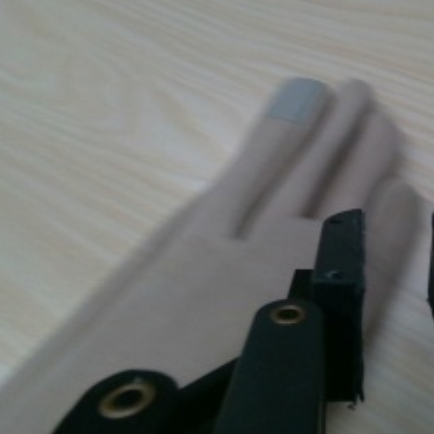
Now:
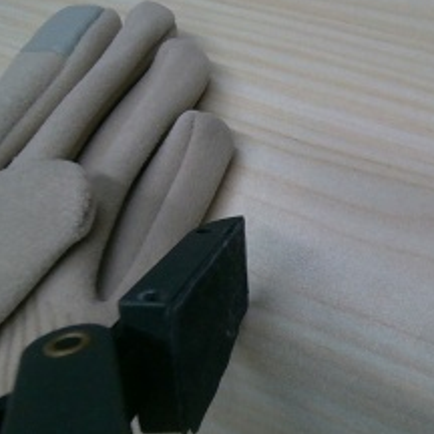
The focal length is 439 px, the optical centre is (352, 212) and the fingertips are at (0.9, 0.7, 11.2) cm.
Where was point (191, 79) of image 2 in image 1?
[389, 149]
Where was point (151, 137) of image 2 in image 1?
[362, 198]
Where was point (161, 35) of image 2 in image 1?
[364, 109]
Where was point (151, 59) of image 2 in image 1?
[358, 130]
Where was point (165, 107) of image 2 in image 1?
[372, 174]
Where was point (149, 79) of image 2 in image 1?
[360, 149]
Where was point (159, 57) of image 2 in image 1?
[365, 129]
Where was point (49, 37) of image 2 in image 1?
[284, 106]
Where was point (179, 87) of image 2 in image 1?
[381, 157]
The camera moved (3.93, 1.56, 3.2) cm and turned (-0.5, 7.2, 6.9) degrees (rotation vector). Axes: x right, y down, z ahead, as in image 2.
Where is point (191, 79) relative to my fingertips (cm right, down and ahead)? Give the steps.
In image 1: (389, 149)
Lens distortion: small
Without the rotation = (389, 149) rotated by (0.5, -7.2, -6.9) degrees = (326, 145)
Disparity in x = 326 − 191 = 135 px
Pixels from centre = 326 − 352 = -26 px
Depth = (focal length × move right − pixels from centre × move ahead) ÷ disparity = (439 × 3.93 − (-26) × 3.2) ÷ 135 = (1725.27 − (-83.2)) ÷ 135 = 1808.47 ÷ 135 = 13.4 cm
Right of the camera = (x − centre x) × depth ÷ focal length = (191 − 352) × 13.4 ÷ 439 = -4.9 cm
Down from the camera = (y − centre y) × depth ÷ focal length = (79 − 212) × 13.4 ÷ 439 = -4.1 cm
From the fingertips = (right, down, depth) − fingertips = (-4.9, -4.1, 13.4) − (0.9, 0.7, 11.2) = (-5.8, -4.8, 2.2) cm
Would closing now pinch that exact spot? no
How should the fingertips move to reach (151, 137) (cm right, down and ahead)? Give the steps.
In image 1: (362, 198)
Lens distortion: small
Without the rotation = (362, 198) rotated by (0.5, -7.2, -6.9) degrees = (305, 196)
Disparity in x = 305 − 151 = 154 px
Pixels from centre = 305 − 352 = -47 px
Depth = (focal length × move right − pixels from centre × move ahead) ÷ disparity = (439 × 3.93 − (-47) × 3.2) ÷ 154 = (1725.27 − (-150.4)) ÷ 154 = 1875.67 ÷ 154 = 12.2 cm
Right of the camera = (x − centre x) × depth ÷ focal length = (151 − 352) × 12.2 ÷ 439 = -5.6 cm
Down from the camera = (y − centre y) × depth ÷ focal length = (137 − 212) × 12.2 ÷ 439 = -2.1 cm
From the fingertips = (right, down, depth) − fingertips = (-5.6, -2.1, 12.2) − (0.9, 0.7, 11.2) = (-6.5, -2.8, 1.0) cm
Would closing now pinch that exact spot? no
